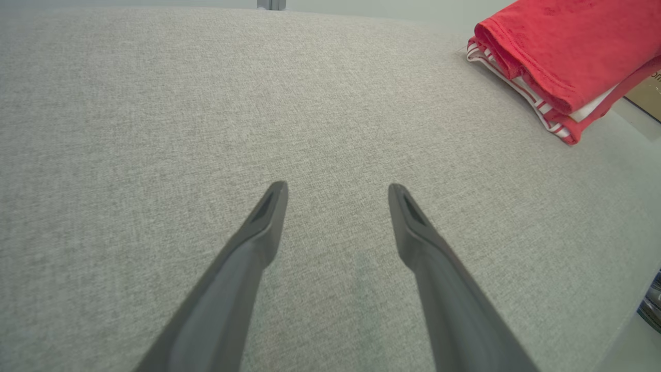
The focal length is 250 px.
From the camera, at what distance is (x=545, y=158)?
23.8cm

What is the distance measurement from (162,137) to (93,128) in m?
0.039

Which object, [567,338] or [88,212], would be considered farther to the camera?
[567,338]

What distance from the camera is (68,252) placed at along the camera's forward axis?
0.342 feet

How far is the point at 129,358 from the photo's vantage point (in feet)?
0.299

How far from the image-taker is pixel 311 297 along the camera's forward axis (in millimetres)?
119

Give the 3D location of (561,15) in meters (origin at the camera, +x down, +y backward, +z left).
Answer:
(-0.196, -0.287, -0.280)

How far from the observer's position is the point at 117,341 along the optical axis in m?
0.093

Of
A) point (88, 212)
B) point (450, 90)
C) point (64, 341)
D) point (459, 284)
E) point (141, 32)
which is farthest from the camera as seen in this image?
point (450, 90)

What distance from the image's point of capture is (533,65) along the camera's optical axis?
28.3 cm

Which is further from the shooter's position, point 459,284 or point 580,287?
point 580,287

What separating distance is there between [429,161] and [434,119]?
57 mm

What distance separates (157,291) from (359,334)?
0.092m

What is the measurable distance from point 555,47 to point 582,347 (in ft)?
1.011

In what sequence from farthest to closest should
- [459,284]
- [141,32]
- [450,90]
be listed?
[450,90] → [141,32] → [459,284]

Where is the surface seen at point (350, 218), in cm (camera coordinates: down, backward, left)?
(2.4, -14.7, -1.2)

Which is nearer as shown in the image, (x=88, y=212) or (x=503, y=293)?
(x=88, y=212)

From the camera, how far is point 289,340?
10.8 centimetres

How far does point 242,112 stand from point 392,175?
0.113 meters

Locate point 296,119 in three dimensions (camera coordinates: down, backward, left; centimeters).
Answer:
(-4.3, -18.5, 2.5)

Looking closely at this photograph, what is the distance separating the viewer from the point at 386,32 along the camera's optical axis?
0.349m

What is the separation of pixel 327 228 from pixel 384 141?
0.088 meters

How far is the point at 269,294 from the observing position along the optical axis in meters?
0.115
